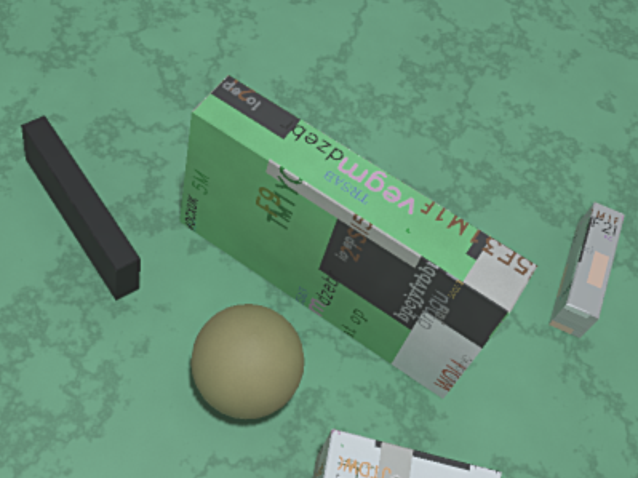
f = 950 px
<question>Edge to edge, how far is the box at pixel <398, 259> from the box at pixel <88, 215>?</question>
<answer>Approximately 4.2 cm</answer>
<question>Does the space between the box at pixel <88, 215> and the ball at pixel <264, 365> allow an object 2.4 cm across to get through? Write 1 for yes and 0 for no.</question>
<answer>1</answer>
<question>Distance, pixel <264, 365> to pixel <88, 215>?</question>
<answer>Approximately 12.8 cm</answer>
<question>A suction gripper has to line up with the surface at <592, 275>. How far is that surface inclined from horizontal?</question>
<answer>Approximately 0 deg</answer>
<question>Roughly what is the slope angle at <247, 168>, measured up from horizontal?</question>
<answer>Approximately 90 deg</answer>
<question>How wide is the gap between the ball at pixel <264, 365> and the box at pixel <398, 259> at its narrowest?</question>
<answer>Approximately 3.0 cm</answer>
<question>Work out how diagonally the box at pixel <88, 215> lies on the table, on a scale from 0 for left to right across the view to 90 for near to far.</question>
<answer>Approximately 54 deg</answer>
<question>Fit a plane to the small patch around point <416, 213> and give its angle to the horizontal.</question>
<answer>Approximately 0 deg</answer>
